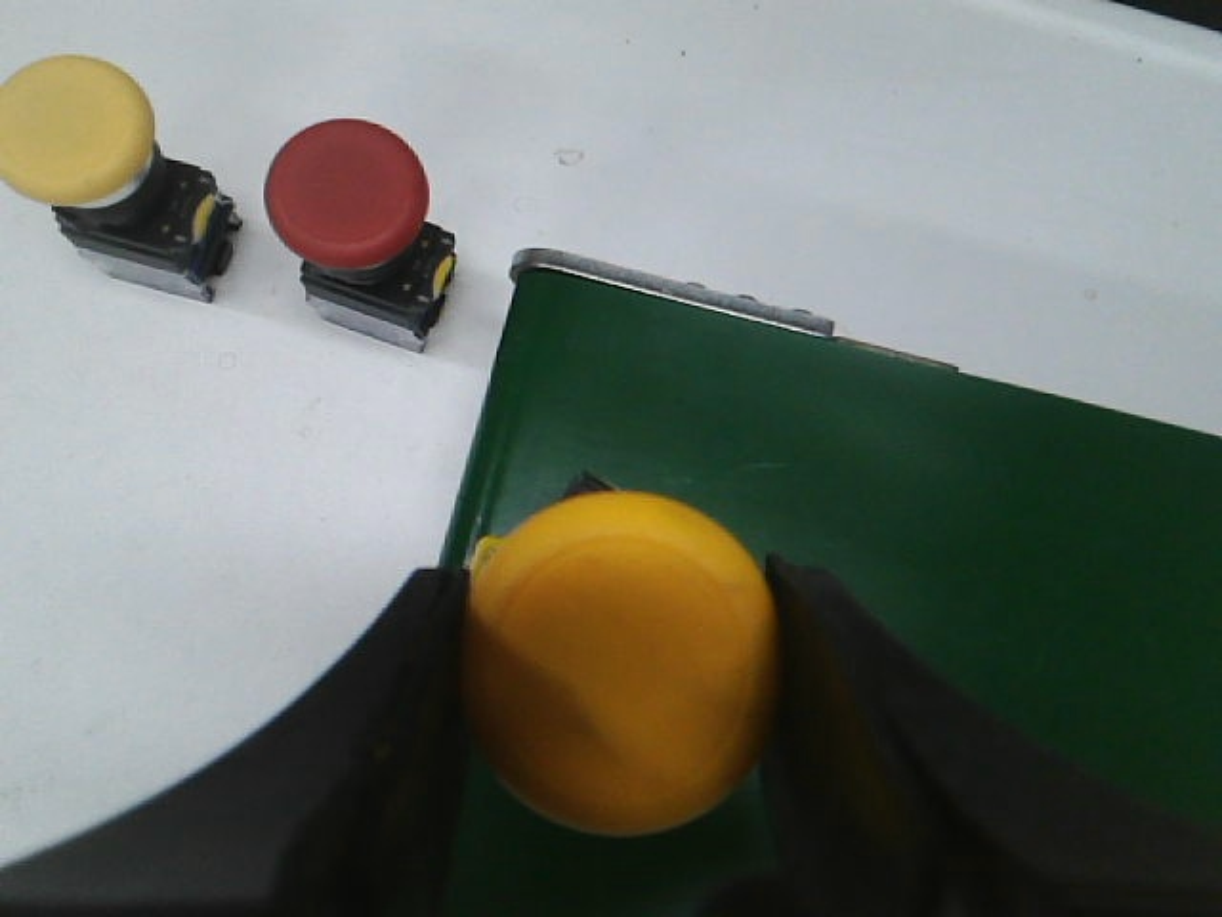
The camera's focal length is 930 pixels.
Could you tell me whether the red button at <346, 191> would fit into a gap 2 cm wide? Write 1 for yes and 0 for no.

0

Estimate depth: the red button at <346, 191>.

22.3 cm

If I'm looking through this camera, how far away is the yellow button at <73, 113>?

22.2 cm

